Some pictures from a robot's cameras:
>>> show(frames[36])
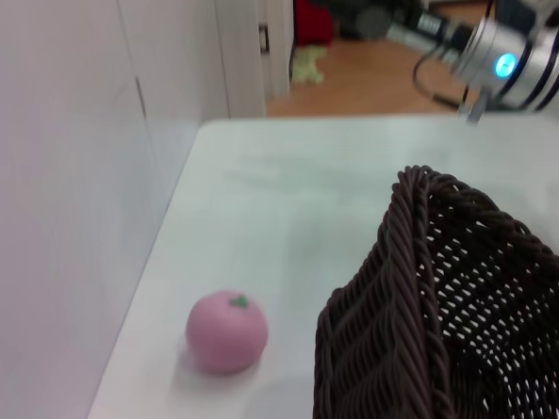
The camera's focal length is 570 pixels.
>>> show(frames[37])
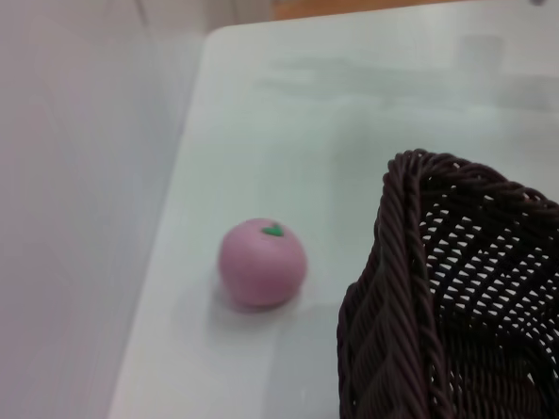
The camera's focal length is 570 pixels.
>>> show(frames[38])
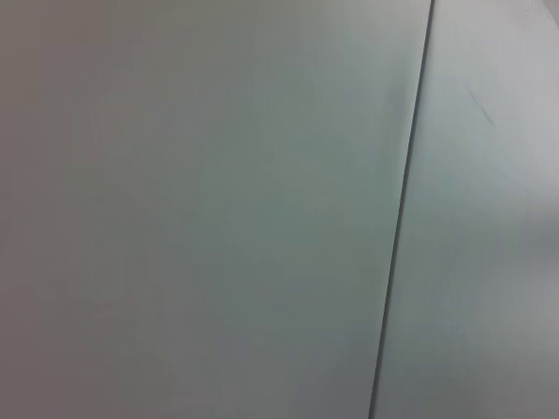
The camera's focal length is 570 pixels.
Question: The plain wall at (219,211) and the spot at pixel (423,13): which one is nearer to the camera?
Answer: the plain wall at (219,211)

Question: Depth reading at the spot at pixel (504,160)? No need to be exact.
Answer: 0.63 m

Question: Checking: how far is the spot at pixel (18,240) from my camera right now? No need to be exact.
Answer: 0.25 m

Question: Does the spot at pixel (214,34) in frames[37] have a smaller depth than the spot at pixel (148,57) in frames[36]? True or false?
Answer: false

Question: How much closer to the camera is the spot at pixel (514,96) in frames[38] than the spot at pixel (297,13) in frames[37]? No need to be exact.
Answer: 1.44 m

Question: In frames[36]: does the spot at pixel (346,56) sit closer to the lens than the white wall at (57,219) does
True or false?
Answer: false

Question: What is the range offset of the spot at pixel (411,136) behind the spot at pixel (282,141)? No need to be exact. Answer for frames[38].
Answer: 0.11 m

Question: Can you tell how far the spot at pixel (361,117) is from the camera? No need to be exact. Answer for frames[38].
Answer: 0.44 m

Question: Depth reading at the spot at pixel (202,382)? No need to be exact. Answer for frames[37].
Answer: 0.39 m

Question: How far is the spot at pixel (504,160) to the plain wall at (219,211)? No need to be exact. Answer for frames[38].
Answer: 0.41 m

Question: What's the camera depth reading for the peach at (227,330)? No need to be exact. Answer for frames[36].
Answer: 0.43 m

